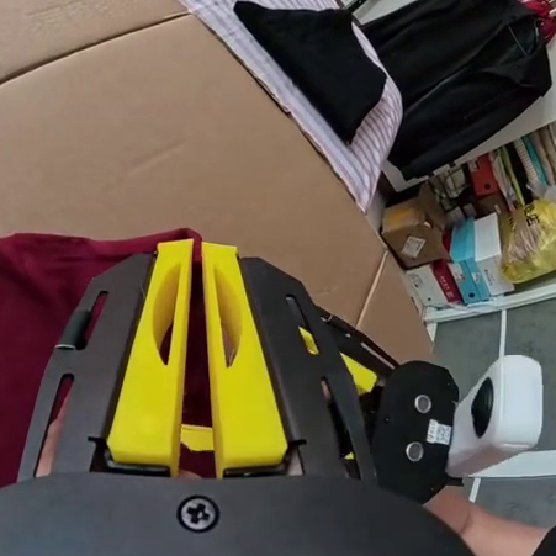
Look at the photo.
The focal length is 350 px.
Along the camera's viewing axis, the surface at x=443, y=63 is 4.6 ft out.
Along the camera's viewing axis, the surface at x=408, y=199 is 7.0 ft out.
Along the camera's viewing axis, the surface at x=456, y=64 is 4.5 ft out.
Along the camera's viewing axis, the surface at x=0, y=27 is 0.8 ft out.
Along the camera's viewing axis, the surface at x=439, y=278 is 7.1 ft out.
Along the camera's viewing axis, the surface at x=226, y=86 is 1.5 ft out.
